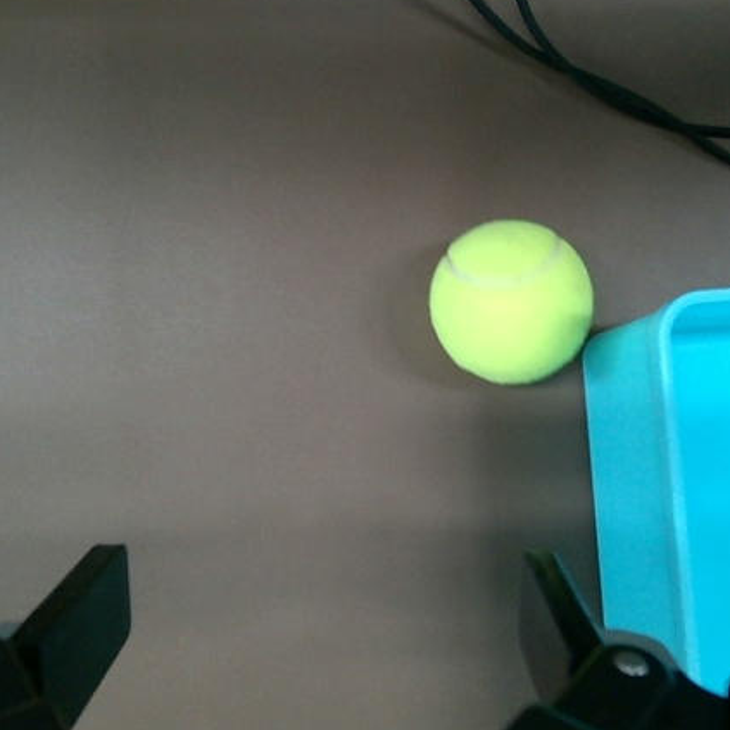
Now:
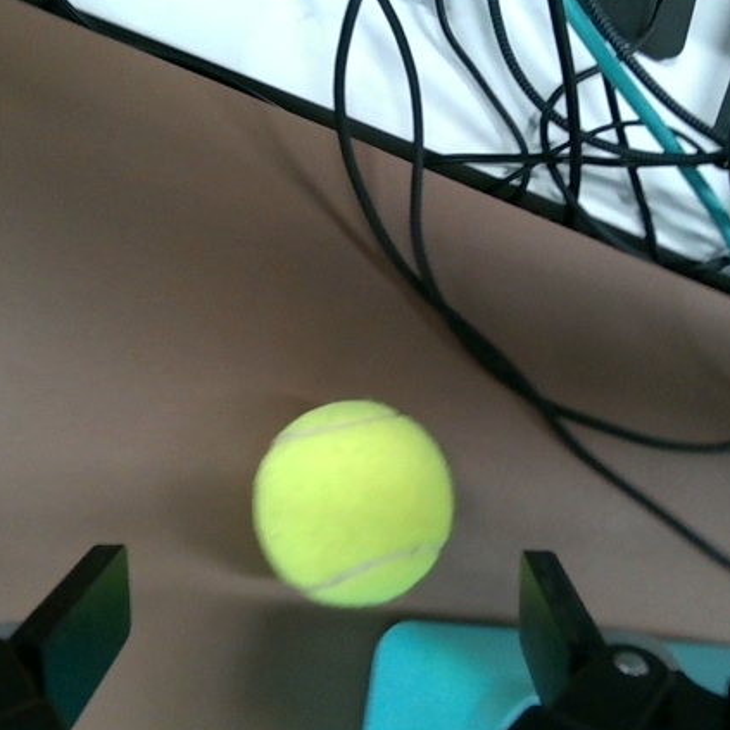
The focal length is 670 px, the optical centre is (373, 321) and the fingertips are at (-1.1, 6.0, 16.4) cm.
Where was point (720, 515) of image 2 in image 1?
out of view
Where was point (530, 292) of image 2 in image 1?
[651, 33]
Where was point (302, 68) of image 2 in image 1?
out of view
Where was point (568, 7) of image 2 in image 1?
out of view
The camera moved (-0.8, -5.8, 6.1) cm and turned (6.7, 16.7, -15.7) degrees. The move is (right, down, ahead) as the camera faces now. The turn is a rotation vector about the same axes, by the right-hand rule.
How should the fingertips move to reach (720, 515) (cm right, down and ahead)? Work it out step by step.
Match in image 1: out of view, so can't triangulate
Depth: about 32.3 cm
Right of the camera: about 16.9 cm
Down from the camera: about 9.4 cm
From the fingertips = (right, down, depth) - fingertips = (16.9, 9.4, 32.3) - (-1.1, 6.0, 16.4) = (18.0, 3.4, 15.9) cm
If I closed now, would that point be between the fingertips? no
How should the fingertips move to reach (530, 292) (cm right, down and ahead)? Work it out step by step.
Match in image 1: (651, 33)
Lens distortion: small
Corrected for the turn = (651, 33) rotated by (-6.7, -16.7, 15.7) degrees = (486, 191)
Parallax in y = 191 - 292 = -101 px
Pixels from centre = 191 - 321 = -130 px
Depth = (focal length * move down - pixels from centre * move ahead) / parallax = (670 * (-5.8) - (-130) * 6.1) / (-101) = (-3886 - (-793)) / (-101) = -3093 / (-101) = 30.6 cm
Right of the camera = (x - centre x) * depth / focal length = (530 - 373) * 30.6 / 670 = 7.2 cm
Down from the camera = (y - centre y) * depth / focal length = (292 - 321) * 30.6 / 670 = -1.3 cm
From the fingertips = (right, down, depth) - fingertips = (7.2, -1.3, 30.6) - (-1.1, 6.0, 16.4) = (8.3, -7.3, 14.2) cm
If I closed now, would that point be between the fingertips? no
